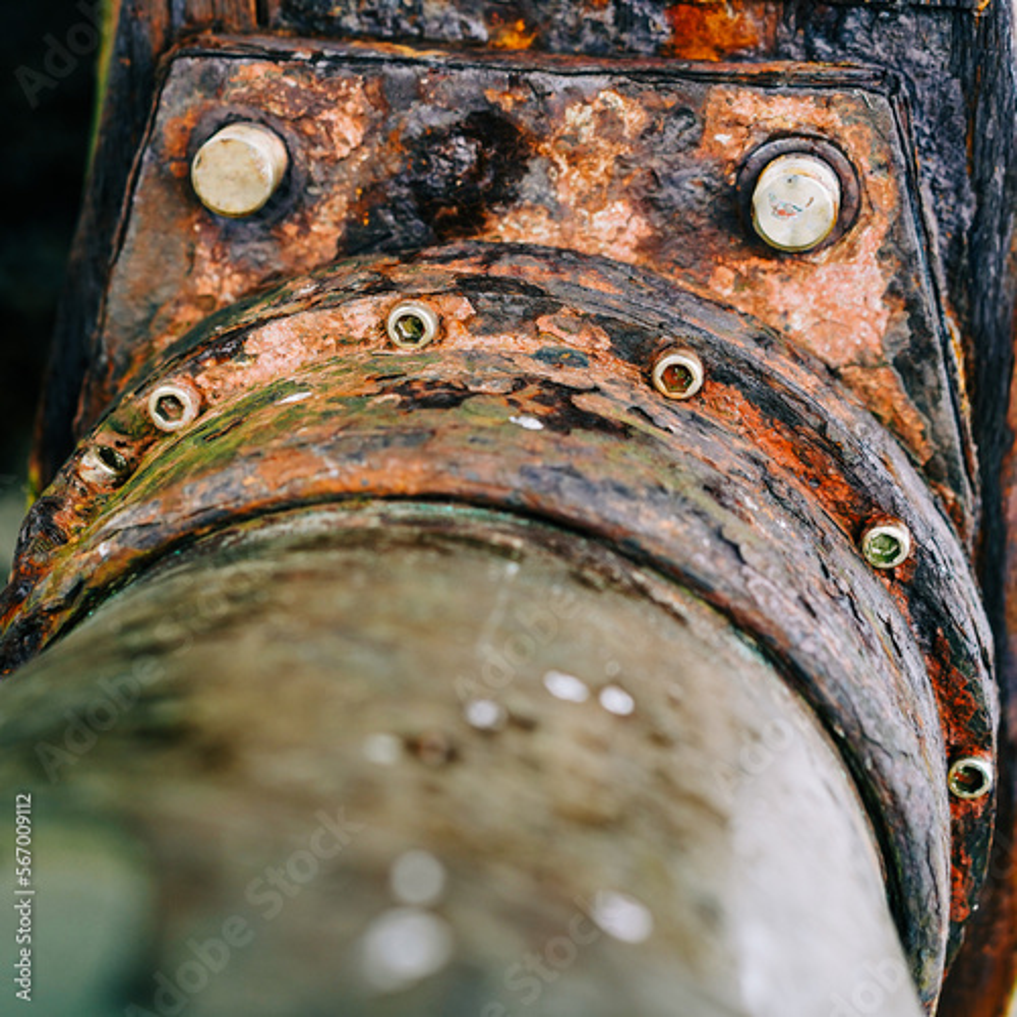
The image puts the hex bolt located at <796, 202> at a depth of 503 mm.
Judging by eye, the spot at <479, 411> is 442 mm from the camera.
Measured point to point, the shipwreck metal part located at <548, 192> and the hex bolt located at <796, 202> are 81 mm apart.
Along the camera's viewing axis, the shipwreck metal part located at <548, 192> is 517 mm out.
